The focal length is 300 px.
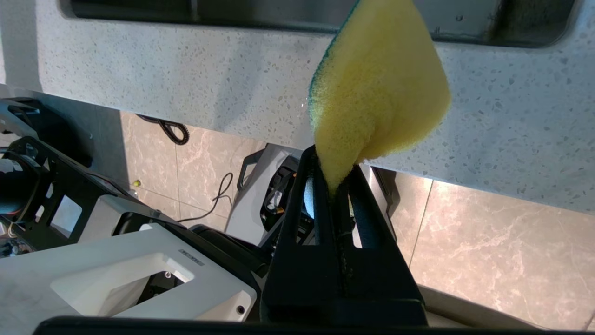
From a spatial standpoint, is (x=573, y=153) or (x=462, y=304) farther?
(x=462, y=304)

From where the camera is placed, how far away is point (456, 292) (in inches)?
45.87

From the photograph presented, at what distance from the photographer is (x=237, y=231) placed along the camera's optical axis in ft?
3.870

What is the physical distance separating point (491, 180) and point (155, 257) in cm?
37.8

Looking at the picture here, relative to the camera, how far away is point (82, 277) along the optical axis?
281mm

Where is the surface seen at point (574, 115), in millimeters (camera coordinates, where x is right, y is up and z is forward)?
(178, 34, 191)

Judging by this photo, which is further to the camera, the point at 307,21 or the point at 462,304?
the point at 462,304

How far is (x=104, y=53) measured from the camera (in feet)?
1.147

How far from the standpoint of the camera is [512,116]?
8.06 inches

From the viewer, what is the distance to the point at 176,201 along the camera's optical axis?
66.98 inches

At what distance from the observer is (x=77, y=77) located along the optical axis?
0.383 m

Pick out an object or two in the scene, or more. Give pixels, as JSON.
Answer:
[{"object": "sponge", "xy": [376, 88]}]

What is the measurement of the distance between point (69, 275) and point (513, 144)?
38.1 centimetres

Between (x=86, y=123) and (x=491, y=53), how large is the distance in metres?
2.201

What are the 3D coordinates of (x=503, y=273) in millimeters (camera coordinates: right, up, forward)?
(746, -380, 1075)

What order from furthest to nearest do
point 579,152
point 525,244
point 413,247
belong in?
point 413,247 → point 525,244 → point 579,152

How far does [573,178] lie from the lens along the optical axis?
7.88 inches

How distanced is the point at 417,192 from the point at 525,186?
38.05 inches
